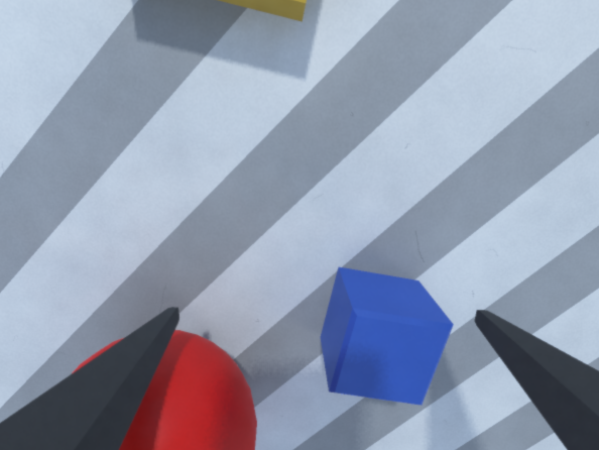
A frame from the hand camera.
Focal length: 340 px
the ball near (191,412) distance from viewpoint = 3.6 in
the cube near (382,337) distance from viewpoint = 4.1 in
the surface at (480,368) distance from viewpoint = 5.9 in
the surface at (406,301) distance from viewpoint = 4.5 in
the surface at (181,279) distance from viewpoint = 5.1 in
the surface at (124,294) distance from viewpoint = 5.2 in
